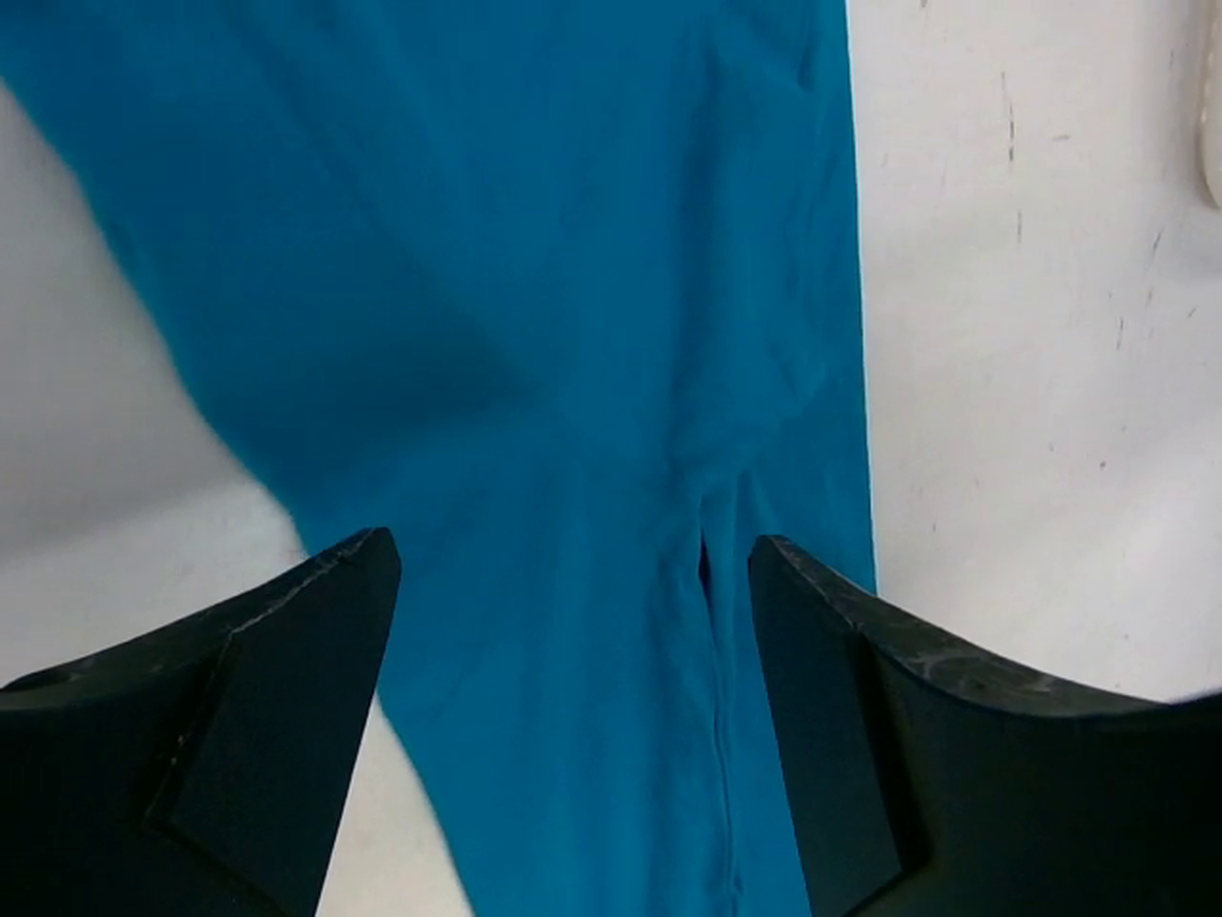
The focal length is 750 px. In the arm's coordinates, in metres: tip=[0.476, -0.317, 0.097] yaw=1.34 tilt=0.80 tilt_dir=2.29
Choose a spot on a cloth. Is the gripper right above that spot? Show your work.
Cloth: pixel (493, 272)
Going straight down, the gripper lands at: (451, 471)
Error right in the picture ≈ 0.013 m
Error up in the picture ≈ 0.053 m
Picture right, in the arm's axes = (cos(yaw), sin(yaw)) = (cos(1.34), sin(1.34)) = (0.229, 0.973)
Picture up, in the arm's axes = (-sin(yaw), cos(yaw)) = (-0.973, 0.229)
Move = error right · picture right + error up · picture up = 0.013 · (0.229, 0.973) + 0.053 · (-0.973, 0.229) = (-0.049, 0.025) m
Goal = tip + move = (0.476, -0.317) + (-0.049, 0.025) = (0.427, -0.292) m
Distance to move = √((-0.049)² + 0.025²) = 0.055 m
Lined up (within 0.02 m)? 0.055 ≥ 0.02, so no
